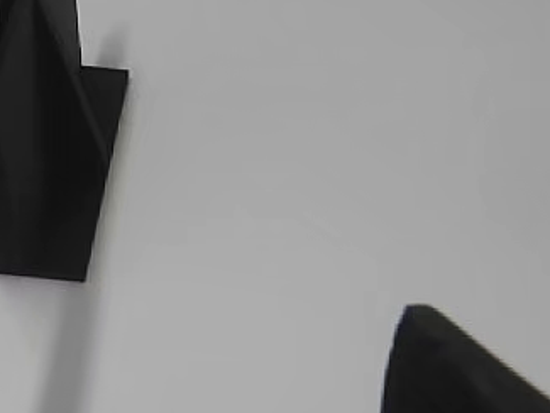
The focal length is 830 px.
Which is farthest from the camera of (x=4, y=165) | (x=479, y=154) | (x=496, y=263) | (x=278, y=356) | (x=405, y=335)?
(x=479, y=154)

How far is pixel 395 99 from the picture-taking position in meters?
0.530

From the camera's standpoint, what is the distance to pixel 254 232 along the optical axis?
0.450 m

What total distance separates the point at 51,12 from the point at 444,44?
28.0 centimetres

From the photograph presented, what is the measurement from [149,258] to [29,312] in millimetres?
68

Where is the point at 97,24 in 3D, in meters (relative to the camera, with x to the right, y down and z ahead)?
(-0.118, -0.121, 0.543)

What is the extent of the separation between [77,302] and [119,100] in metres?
0.142

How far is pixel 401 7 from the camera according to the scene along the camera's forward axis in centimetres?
59.0

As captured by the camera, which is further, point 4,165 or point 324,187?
point 324,187

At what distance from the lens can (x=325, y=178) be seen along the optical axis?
0.482 m

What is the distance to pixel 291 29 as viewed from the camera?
1.847 feet

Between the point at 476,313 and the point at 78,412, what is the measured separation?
0.671 feet

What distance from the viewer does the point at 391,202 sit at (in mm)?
475

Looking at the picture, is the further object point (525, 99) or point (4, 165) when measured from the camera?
point (525, 99)

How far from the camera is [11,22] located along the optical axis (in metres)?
0.349

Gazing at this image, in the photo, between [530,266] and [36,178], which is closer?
[36,178]

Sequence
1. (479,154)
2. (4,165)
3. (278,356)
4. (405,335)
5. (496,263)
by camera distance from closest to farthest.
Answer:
(405,335) < (4,165) < (278,356) < (496,263) < (479,154)

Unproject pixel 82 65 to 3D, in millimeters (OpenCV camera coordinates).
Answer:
(-121, -89, 512)

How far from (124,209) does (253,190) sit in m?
0.073

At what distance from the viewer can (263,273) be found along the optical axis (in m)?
0.434

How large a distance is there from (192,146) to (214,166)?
0.065 ft

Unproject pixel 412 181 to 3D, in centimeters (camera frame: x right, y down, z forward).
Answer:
(7.8, -1.4, 48.7)

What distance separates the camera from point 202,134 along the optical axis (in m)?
0.493
